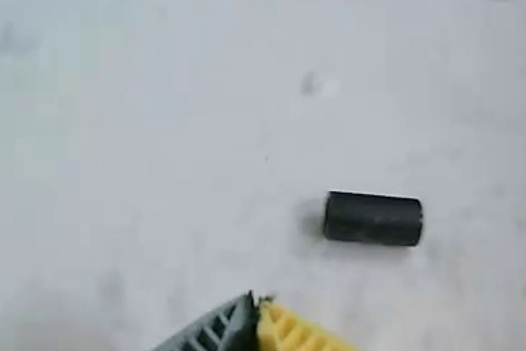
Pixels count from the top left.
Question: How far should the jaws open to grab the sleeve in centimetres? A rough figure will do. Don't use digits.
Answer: Two centimetres.

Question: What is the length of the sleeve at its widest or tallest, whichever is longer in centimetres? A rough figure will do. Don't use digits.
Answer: Four centimetres.

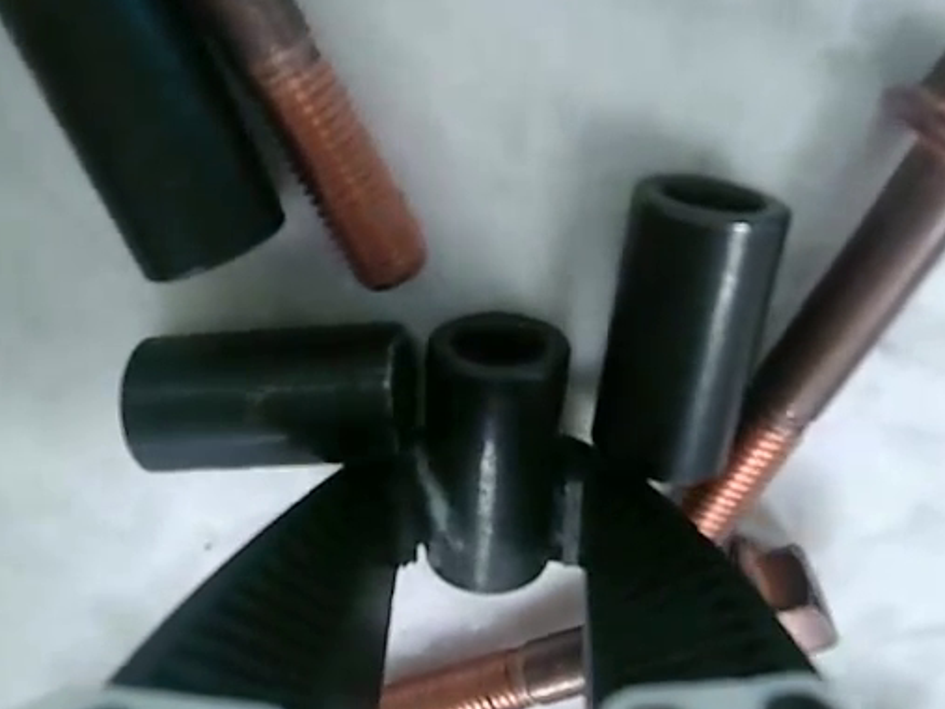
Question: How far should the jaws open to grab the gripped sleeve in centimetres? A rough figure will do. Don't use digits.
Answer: Two centimetres.

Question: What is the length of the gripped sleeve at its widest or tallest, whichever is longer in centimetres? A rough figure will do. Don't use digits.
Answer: Four centimetres.

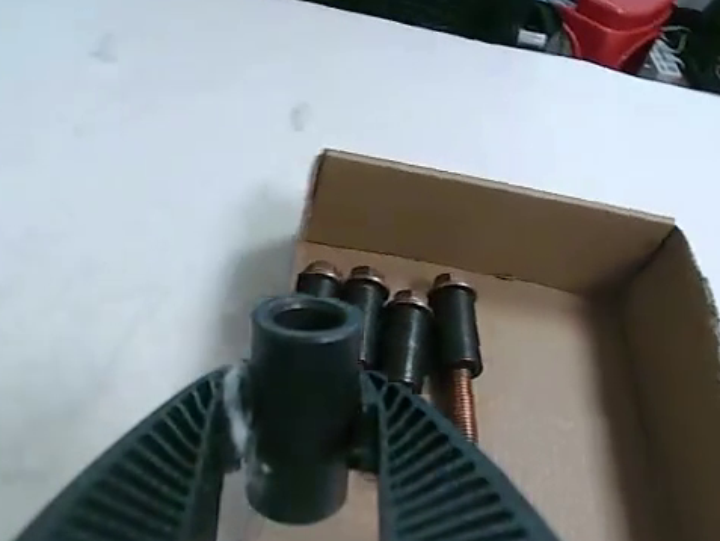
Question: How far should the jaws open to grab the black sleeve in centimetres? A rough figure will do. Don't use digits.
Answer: Two centimetres.

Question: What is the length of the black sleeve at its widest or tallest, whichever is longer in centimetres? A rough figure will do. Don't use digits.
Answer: Four centimetres.

